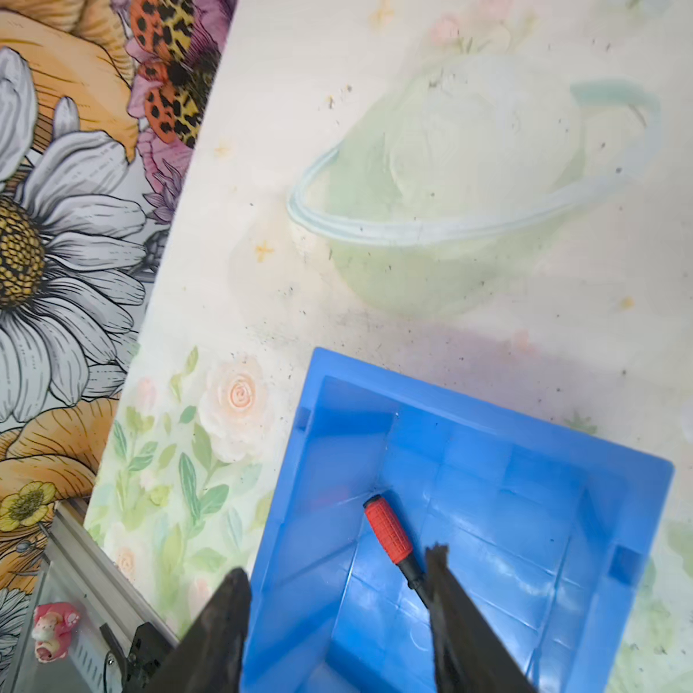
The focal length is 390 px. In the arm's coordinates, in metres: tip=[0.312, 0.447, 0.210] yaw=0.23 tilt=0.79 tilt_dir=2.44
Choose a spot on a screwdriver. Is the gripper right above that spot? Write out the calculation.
Screwdriver: at (390, 535)
Going straight down, the gripper lands at: (481, 480)
Error right in the picture ~ -0.059 m
Error up in the picture ~ -0.037 m
Picture right, in the arm's axes = (cos(yaw), sin(yaw)) = (cos(0.23), sin(0.23)) = (0.974, 0.228)
Picture up, in the arm's axes = (-sin(yaw), cos(yaw)) = (-0.228, 0.974)
Move = error right * picture right + error up * picture up = -0.059 * (0.974, 0.228) + (-0.037) * (-0.228, 0.974) = (-0.049, -0.049) m
New position = tip + move = (0.312, 0.447) + (-0.049, -0.049) = (0.263, 0.398) m
Length of the move = sqrt((-0.049)**2 + (-0.049)**2) = 0.069 m
Lined up (within 0.02 m)? 0.069 >= 0.02, so no
